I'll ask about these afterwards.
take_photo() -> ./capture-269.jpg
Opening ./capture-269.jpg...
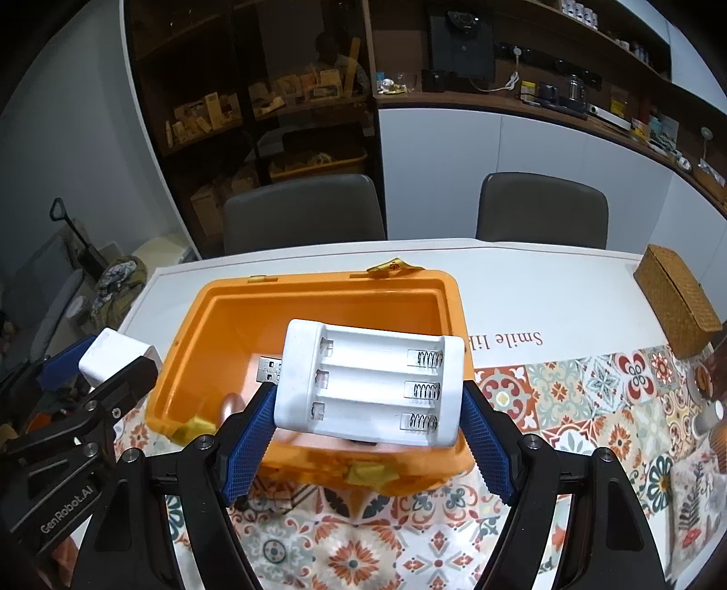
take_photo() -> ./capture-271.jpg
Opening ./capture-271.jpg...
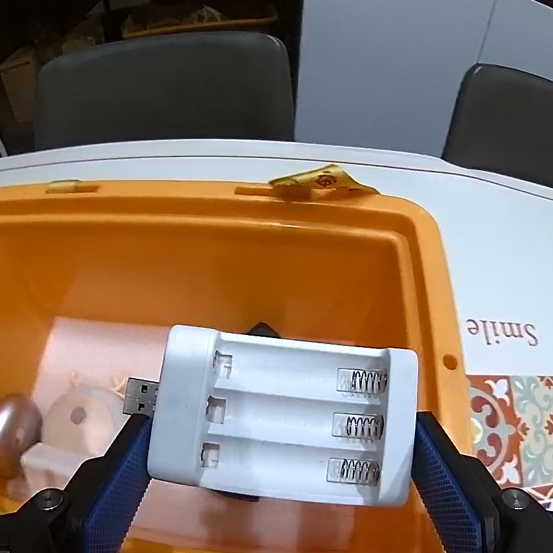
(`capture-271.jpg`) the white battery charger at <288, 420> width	5 cm.
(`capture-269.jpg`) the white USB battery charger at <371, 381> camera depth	11 cm.
